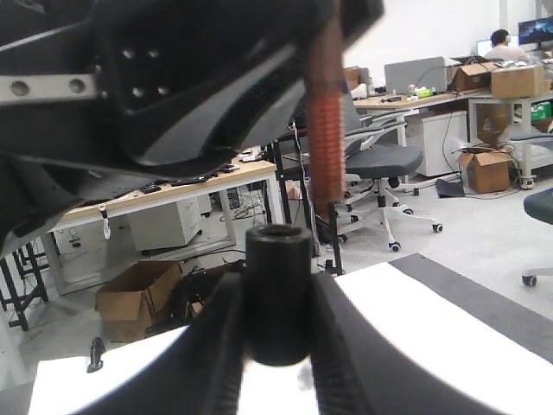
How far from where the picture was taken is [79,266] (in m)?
3.058

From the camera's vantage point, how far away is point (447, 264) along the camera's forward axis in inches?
87.17

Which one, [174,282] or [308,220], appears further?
[308,220]

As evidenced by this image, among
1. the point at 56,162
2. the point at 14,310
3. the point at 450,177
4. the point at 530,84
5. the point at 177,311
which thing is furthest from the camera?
the point at 450,177

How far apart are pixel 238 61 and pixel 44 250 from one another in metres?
3.270

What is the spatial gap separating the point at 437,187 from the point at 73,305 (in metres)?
2.722

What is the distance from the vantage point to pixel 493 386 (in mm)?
471

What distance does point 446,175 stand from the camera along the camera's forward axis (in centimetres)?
349.6

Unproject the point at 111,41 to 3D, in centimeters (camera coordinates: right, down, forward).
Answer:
(-4.9, -4.3, 12.5)

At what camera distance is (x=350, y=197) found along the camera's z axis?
3.210 m

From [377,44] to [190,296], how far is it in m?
3.199

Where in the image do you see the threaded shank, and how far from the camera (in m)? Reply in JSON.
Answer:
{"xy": [326, 147], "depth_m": 0.100}

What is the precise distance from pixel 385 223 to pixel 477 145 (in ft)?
3.932

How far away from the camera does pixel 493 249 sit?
7.530ft

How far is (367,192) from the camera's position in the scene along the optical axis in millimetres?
3007

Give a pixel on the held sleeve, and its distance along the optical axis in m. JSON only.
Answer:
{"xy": [278, 260], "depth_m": 0.105}

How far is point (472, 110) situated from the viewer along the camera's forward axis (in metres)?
3.359

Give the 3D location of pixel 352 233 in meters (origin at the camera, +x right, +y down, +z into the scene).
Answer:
(0.507, 0.306, 2.853)

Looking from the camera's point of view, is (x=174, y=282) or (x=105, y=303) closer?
(x=105, y=303)
